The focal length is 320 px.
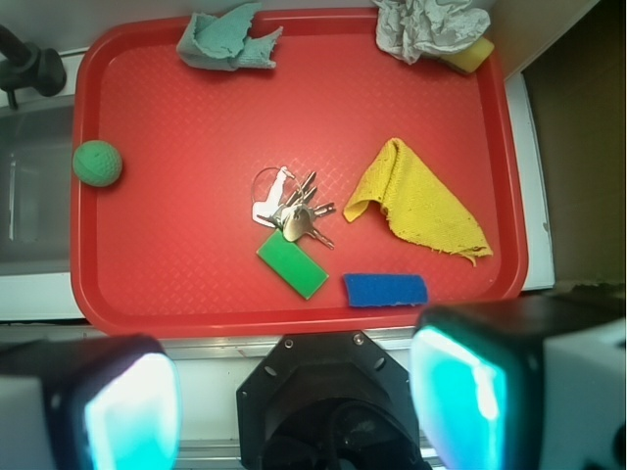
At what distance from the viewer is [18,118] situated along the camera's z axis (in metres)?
0.298

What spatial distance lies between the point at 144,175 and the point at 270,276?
0.150 metres

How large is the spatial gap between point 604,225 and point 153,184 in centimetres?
39.5

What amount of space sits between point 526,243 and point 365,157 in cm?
16.9

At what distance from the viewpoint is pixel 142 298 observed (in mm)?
287

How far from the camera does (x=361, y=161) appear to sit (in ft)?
0.998

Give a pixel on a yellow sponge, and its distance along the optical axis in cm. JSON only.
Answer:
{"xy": [469, 55], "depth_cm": 29.2}

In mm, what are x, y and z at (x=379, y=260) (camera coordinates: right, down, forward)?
(75, 20, 297)

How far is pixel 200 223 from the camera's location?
0.965ft

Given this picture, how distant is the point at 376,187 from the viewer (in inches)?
11.05

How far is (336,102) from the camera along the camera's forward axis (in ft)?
1.011

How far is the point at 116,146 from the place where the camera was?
297mm

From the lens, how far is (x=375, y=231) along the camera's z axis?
29.9cm

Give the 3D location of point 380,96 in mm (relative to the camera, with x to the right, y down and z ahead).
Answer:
(81, -140, 310)

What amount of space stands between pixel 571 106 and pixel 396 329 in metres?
0.257
